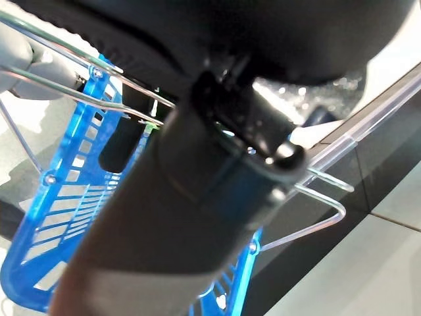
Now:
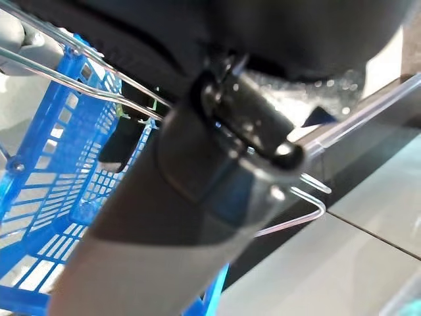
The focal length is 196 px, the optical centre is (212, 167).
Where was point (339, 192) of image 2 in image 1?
[381, 189]
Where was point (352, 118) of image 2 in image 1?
[381, 107]
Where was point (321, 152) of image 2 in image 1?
[354, 146]
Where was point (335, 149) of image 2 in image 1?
[369, 142]
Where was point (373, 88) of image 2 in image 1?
[400, 73]
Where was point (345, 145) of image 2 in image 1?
[380, 135]
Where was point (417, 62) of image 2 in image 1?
out of view
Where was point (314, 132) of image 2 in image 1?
[341, 127]
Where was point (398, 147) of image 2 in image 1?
out of view
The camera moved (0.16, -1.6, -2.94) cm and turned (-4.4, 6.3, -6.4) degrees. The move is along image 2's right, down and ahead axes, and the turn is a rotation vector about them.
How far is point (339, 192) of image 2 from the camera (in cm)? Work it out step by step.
Same point in image 1: (381, 189)
Lens distortion: small
With the camera's turn undone = (381, 189) rotated by (4.4, -6.3, 6.4) degrees = (343, 189)
Shift in x = 343 - 339 = 4 px, too small to triangulate
Depth by eye ≈ 82.1 cm
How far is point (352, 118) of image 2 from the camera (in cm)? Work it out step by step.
Same point in image 1: (381, 107)
Lens distortion: small
With the camera's turn undone = (381, 107) rotated by (4.4, -6.3, 6.4) degrees = (356, 113)
Shift in y = 113 - 118 = -5 px, too small to triangulate
Depth by eye ≈ 79.1 cm
